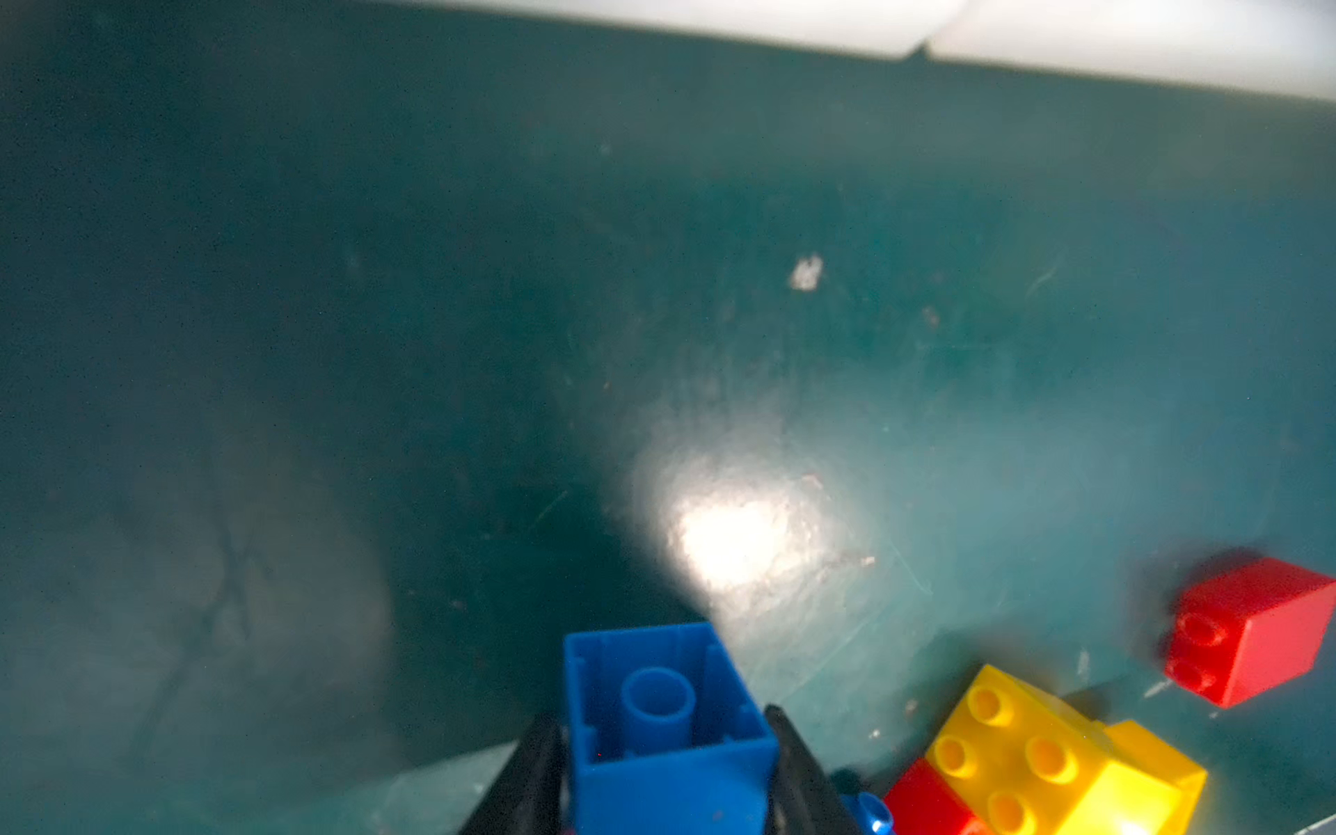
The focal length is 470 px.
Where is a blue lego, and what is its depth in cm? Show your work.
Position in the image: (647, 784)
Endpoints: (570, 736), (769, 727)
Size in pixels = √((769 − 570)² + (736 − 727)²) = 199 px
Physical size ≈ 3.2 cm
Distance from the camera = focal length × physical size ÷ size in pixels = 470 × 3.2 ÷ 199 = 7.6 cm
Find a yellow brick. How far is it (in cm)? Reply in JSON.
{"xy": [1027, 760], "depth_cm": 11.5}
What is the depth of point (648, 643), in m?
0.091
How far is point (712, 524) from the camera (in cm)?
10.0
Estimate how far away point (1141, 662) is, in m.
0.155
